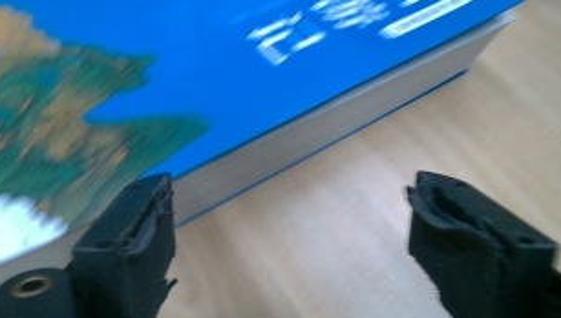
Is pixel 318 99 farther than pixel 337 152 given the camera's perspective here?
No

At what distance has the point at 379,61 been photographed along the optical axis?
152 millimetres

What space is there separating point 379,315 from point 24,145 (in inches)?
5.22

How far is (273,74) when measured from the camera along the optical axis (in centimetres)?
14.6

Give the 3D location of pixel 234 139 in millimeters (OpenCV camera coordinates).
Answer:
(-15, -6, 129)

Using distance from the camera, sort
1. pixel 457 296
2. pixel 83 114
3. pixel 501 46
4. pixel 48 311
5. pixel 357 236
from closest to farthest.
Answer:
1. pixel 48 311
2. pixel 457 296
3. pixel 83 114
4. pixel 357 236
5. pixel 501 46

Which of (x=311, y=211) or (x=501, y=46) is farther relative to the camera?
(x=501, y=46)

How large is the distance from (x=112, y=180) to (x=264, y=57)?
0.071m

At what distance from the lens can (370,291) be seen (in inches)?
5.79

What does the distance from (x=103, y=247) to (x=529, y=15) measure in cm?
26.7

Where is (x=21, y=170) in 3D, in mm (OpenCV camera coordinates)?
(-78, 4, 115)

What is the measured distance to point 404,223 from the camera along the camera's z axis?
0.535ft

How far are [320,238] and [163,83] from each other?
0.271 ft

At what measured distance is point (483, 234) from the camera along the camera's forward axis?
7.3 cm

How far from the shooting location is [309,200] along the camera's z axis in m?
0.162

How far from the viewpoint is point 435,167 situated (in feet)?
0.587

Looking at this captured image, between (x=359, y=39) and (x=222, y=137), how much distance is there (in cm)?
7.0

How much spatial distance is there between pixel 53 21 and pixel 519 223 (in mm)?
165

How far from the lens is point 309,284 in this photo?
14.5cm

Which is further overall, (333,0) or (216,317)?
(333,0)

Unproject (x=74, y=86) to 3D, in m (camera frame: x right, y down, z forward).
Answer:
(-0.072, -0.025, 0.135)

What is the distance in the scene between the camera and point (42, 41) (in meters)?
0.144

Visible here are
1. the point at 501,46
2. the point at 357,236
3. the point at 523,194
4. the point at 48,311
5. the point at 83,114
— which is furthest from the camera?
the point at 501,46
